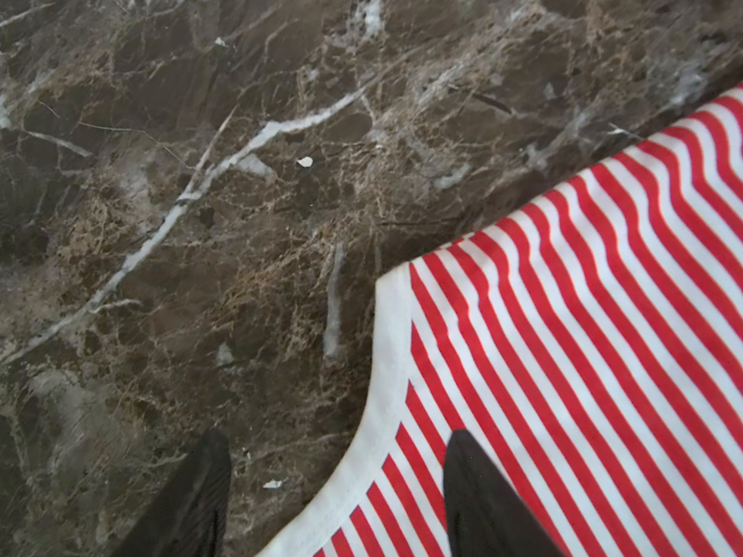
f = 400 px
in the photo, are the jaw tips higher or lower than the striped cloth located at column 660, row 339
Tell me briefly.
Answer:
The jaw tips are lower in the photo.
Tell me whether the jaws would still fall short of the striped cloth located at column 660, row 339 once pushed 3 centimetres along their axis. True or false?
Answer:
True.
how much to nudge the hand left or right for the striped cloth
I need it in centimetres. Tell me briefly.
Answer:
About 11.3 centimetres to the right, I think.
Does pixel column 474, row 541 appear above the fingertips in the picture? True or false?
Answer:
False.
